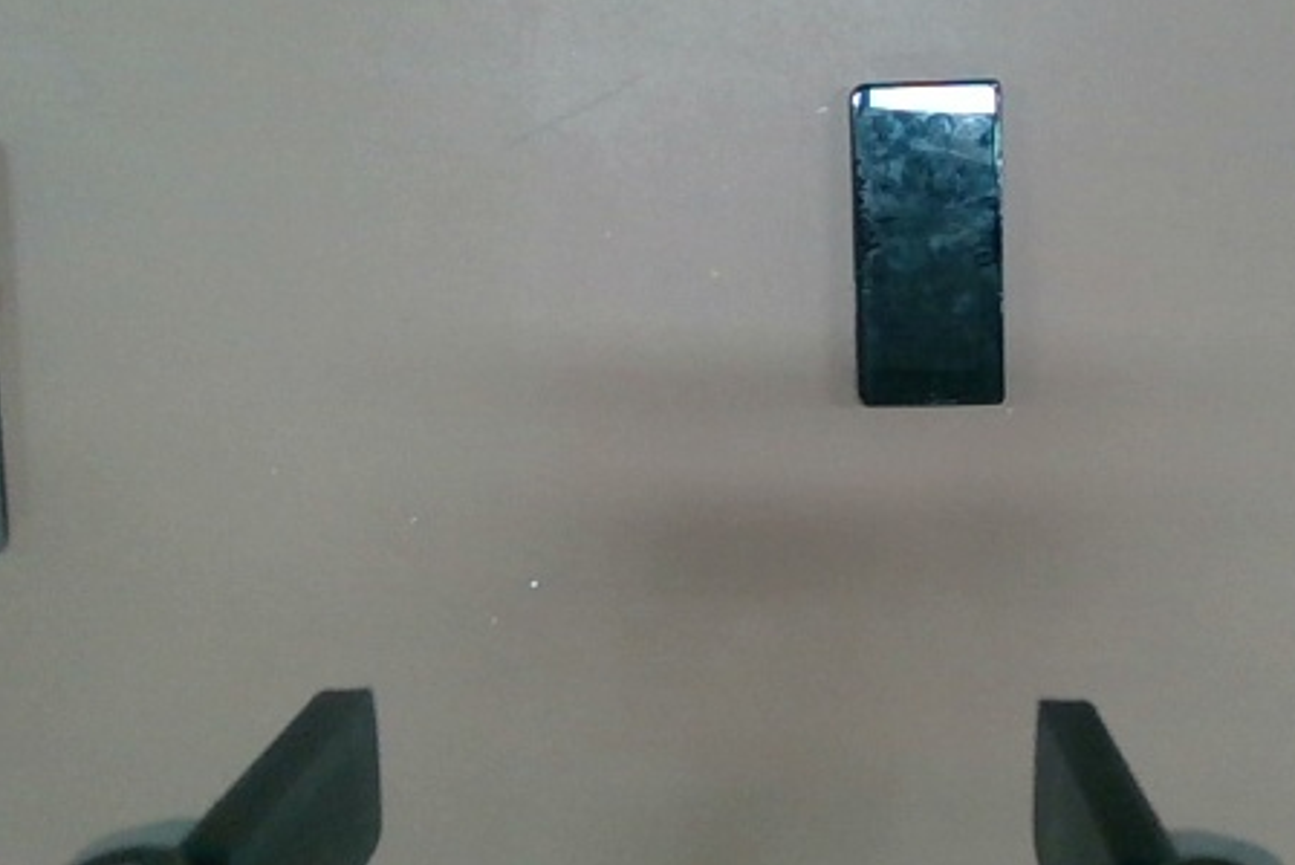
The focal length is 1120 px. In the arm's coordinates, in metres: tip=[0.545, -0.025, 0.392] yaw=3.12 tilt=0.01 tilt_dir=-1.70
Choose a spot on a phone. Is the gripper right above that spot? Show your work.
Phone: pixel (929, 137)
Where the gripper would land: (760, 353)
Error right in the image ≈ 0.083 m
Error up in the image ≈ 0.104 m
Image right, in the arm's axes = (cos(yaw), sin(yaw)) = (cos(3.12), sin(3.12)) = (-1.000, 0.022)
Image up, in the arm's axes = (-sin(yaw), cos(yaw)) = (-0.022, -1.000)
Move = error right × image right + error up × image up = 0.083 × (-1.000, 0.022) + 0.104 × (-0.022, -1.000) = (-0.085, -0.102) m
New position = tip + move = (0.545, -0.025) + (-0.085, -0.102) = (0.460, -0.127) m
Length of the move = √((-0.085)² + (-0.102)²) = 0.133 m
Lined up (within 0.02 m)? 0.133 ≥ 0.02, so no
